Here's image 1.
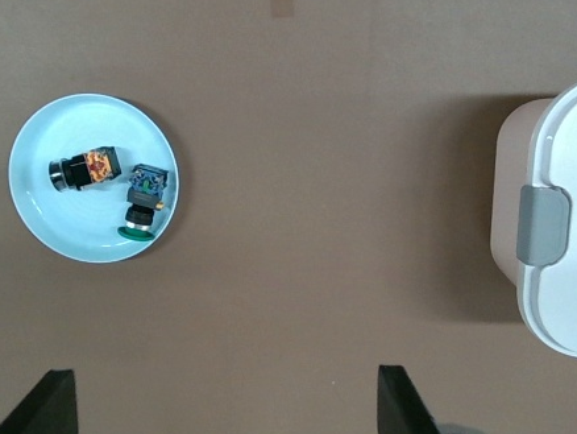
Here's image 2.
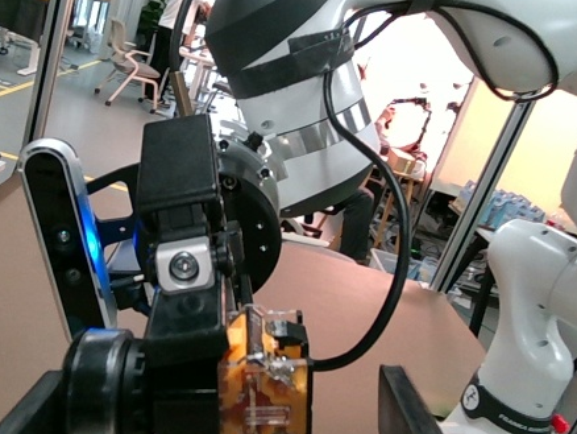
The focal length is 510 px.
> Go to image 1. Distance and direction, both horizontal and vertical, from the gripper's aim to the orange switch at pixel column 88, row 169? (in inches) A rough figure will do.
Left 7 inches, then up 2 inches.
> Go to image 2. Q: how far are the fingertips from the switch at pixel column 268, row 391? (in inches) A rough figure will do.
1 inch.
